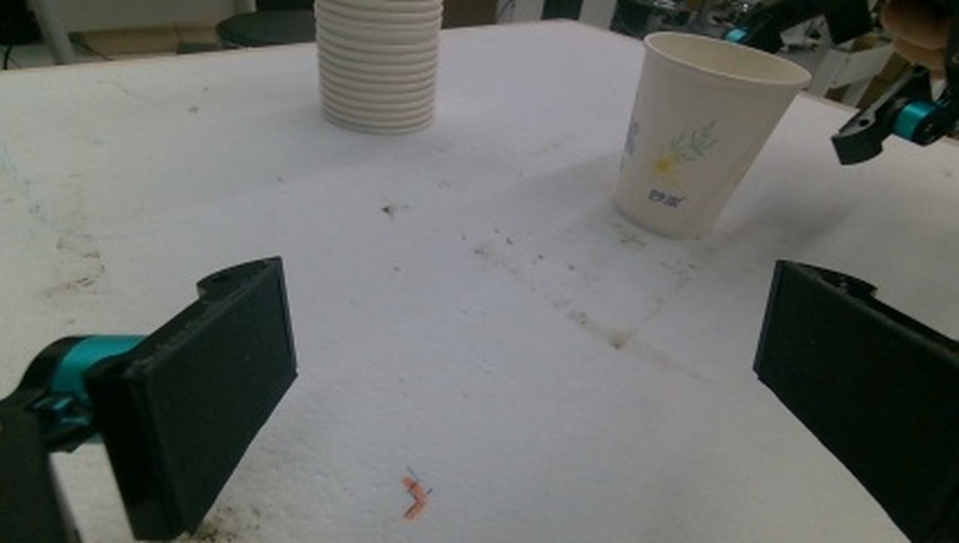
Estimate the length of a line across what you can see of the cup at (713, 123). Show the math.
Actual size ≈ 9.8 cm
Edges: (691, 236), (730, 44)
Size in pixels = √((730 - 691)² + (236 - 44)²) = 196 px
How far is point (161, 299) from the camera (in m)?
0.17
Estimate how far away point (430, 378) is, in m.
0.15
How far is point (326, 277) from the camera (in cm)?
18.7
